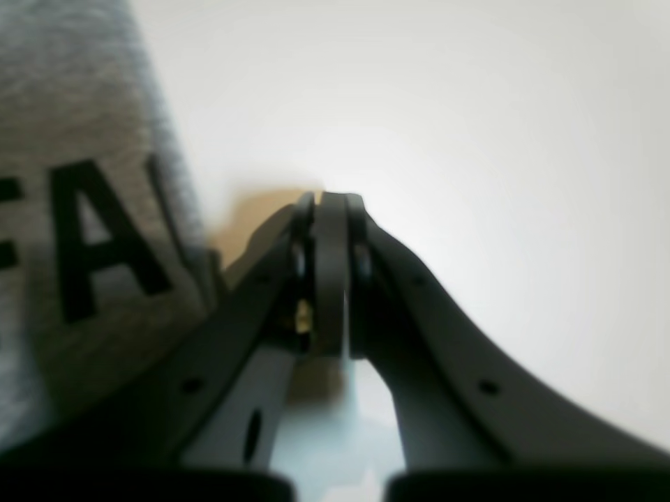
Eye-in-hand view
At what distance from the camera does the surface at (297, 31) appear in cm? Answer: It's roughly 11.1 centimetres from the lens.
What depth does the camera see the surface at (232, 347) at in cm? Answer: About 6.5 centimetres from the camera.
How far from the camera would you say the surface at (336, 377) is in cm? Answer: I'd estimate 12.3 centimetres.
